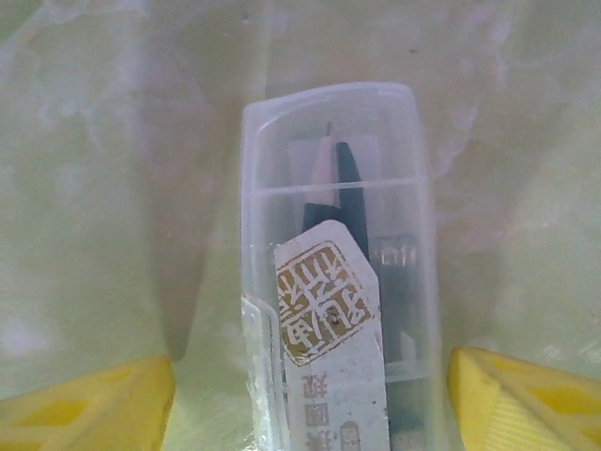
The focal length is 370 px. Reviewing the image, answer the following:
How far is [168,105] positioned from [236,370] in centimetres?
7.1

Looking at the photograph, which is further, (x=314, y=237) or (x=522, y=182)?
(x=522, y=182)

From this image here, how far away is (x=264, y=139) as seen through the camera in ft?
0.300

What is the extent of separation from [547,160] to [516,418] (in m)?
0.069

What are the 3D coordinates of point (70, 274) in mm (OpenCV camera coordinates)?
(-60, 13, 93)

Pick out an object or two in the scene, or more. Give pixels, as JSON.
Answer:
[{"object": "clear plastic case", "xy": [333, 282]}]

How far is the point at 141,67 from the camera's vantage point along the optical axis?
0.092 metres

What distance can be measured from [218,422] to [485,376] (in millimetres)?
68

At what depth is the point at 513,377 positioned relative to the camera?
0.073 meters

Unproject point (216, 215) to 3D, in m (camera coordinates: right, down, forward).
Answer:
(-0.022, -0.003, 0.095)

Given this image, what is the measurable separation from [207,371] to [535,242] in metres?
0.096

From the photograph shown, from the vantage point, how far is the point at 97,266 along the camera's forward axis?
93 millimetres

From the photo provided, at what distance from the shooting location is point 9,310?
9.3cm

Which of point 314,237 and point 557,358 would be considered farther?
point 557,358

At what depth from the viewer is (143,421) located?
0.258ft

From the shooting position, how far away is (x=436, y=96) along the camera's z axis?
9.7cm

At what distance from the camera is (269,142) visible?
9.1cm
